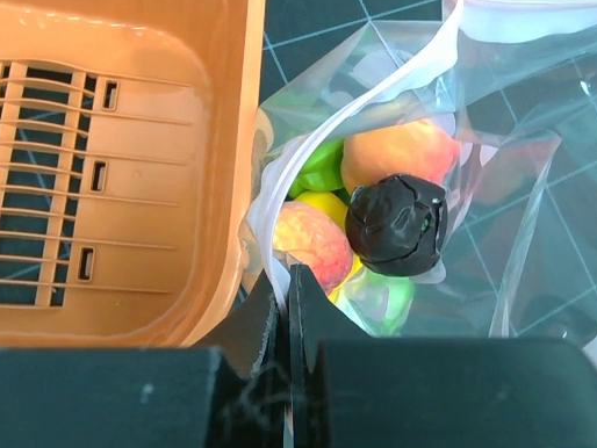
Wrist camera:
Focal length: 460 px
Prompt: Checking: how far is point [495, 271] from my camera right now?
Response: 41.3 cm

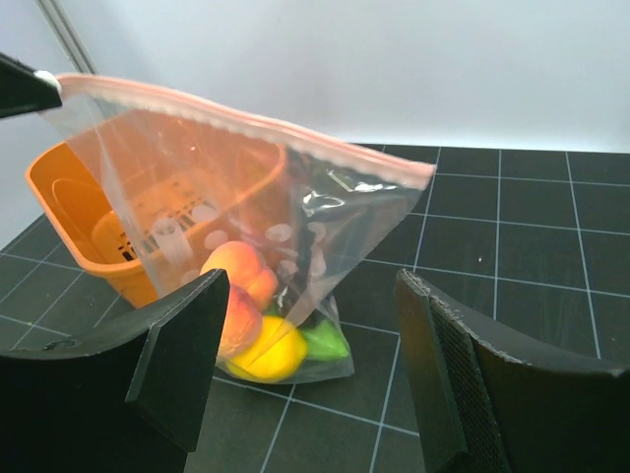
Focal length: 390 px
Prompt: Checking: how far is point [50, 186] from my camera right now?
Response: 58.6 cm

